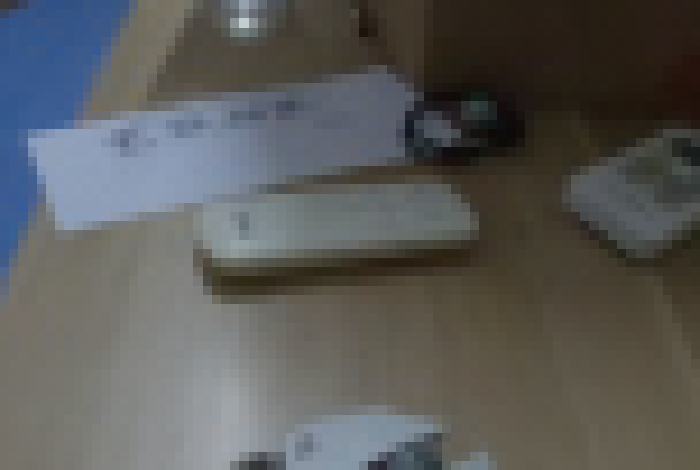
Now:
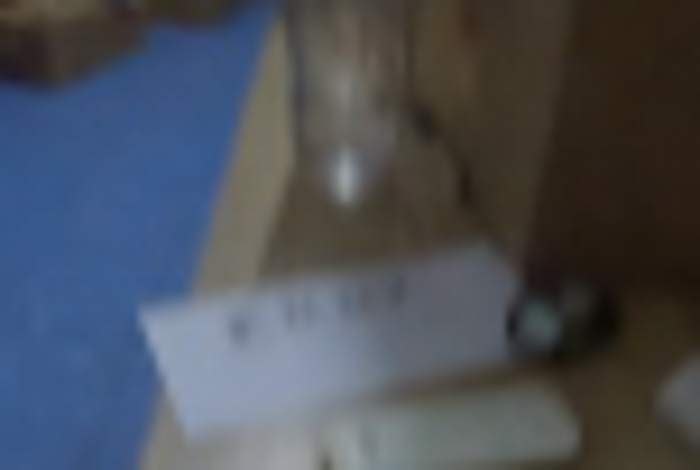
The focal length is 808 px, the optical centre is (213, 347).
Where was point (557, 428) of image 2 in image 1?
[452, 214]
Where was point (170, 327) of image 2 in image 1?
[53, 144]
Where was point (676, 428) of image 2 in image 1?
[586, 221]
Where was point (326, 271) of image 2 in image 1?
[219, 93]
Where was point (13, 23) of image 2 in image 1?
out of view
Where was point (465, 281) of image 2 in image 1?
[360, 96]
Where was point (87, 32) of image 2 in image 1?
out of view
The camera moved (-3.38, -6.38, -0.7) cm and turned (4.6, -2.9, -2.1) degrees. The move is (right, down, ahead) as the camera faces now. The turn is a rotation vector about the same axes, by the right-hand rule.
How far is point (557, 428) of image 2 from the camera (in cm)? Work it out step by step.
Same point in image 1: (452, 214)
Lens distortion: too large to triangulate
Depth ~ 34.1 cm
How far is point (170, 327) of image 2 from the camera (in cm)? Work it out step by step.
Same point in image 1: (53, 144)
Lens distortion: too large to triangulate
Depth ~ 42.3 cm
